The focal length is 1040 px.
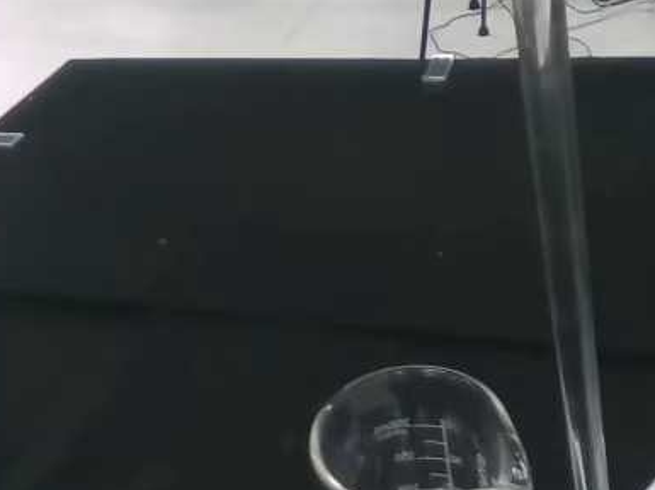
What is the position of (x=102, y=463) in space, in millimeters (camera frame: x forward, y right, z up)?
(499, -105, -103)

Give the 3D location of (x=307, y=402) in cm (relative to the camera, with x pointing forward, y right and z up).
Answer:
(51.4, -1.0, -7.7)

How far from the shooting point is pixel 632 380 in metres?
0.497

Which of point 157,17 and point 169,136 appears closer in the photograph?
point 169,136

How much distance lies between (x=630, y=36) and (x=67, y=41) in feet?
5.006

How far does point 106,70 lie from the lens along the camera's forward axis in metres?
0.897

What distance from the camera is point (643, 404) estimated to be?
0.483 m

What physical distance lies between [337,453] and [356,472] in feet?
0.062

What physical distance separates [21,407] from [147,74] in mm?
407

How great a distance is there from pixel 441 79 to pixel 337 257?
0.241 metres

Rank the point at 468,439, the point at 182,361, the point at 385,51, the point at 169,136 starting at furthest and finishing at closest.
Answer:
1. the point at 385,51
2. the point at 169,136
3. the point at 182,361
4. the point at 468,439

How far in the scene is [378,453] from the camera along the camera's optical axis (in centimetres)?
39.3

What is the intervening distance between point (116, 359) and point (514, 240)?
0.768 feet

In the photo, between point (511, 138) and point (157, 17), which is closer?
point (511, 138)

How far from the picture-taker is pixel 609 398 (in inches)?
19.27

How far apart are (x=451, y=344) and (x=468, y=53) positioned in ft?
6.643

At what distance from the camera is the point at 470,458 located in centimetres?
38.8

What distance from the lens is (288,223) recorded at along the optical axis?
653 millimetres

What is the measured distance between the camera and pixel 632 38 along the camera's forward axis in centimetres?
242.8

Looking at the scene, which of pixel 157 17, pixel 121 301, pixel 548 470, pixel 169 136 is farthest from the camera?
pixel 157 17

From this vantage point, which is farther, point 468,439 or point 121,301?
point 121,301

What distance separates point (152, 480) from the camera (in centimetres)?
48.7

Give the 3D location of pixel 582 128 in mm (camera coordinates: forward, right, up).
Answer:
(702, 173, 79)
